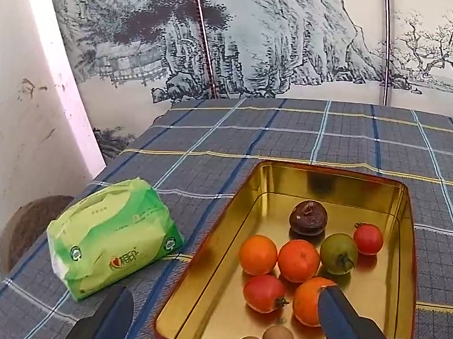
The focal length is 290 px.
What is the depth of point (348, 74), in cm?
66.4
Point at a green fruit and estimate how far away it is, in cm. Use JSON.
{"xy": [337, 248], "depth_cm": 23.9}
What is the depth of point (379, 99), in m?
0.68
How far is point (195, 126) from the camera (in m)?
0.58
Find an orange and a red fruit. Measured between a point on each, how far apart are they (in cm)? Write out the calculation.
Orange: pixel (298, 257), depth ≈ 24.2 cm
Red fruit: pixel (264, 292), depth ≈ 22.5 cm
Offset across the image ≈ 4.1 cm
Depth offset = 24.2 − 22.5 = 1.7 cm
Total distance = √(offset across the image² + depth offset²) = √(4.1² + 1.7²) = 4.4 cm
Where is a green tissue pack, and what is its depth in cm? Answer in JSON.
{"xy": [108, 235], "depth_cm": 26.4}
